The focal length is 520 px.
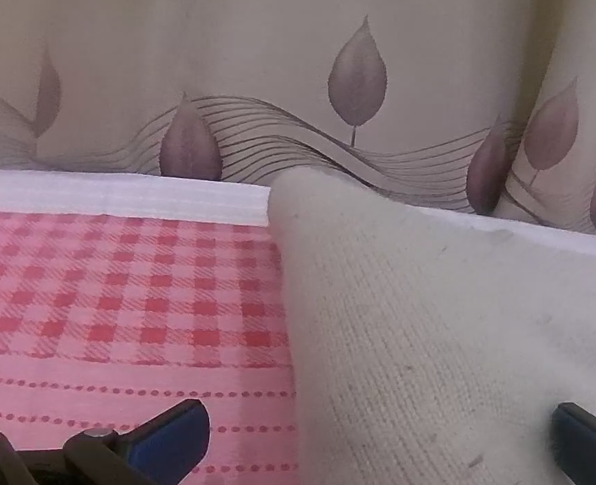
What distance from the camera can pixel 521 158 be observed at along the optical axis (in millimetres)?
455

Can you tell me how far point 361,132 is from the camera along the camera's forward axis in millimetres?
451

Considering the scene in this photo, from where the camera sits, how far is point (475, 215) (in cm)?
48.1

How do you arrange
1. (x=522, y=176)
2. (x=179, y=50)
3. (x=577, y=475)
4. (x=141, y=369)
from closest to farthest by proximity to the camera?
(x=577, y=475) < (x=141, y=369) < (x=179, y=50) < (x=522, y=176)

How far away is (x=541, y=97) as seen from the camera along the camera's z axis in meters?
0.42

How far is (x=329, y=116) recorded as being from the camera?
0.44 m

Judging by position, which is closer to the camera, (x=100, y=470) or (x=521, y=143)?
(x=100, y=470)

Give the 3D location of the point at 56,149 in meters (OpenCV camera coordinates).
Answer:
(-0.204, -0.080, 0.398)

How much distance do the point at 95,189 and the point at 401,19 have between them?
28.5 cm

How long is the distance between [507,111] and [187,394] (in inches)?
15.61

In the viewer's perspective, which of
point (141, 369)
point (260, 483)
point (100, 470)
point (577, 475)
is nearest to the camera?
point (100, 470)

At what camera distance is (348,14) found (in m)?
0.40

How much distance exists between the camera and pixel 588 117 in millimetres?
417

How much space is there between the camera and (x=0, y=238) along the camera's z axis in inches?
11.77

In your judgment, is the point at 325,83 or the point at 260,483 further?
the point at 325,83

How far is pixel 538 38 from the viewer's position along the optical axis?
0.42 metres

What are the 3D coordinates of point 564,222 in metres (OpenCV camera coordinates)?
(0.282, -0.026, 0.500)

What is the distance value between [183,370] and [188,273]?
0.287 feet

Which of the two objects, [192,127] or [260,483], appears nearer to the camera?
[260,483]

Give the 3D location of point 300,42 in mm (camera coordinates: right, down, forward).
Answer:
(-2, -166, 410)

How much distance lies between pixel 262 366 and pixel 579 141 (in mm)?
379

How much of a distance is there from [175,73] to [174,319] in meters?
0.23

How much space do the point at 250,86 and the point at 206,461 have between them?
0.32 metres
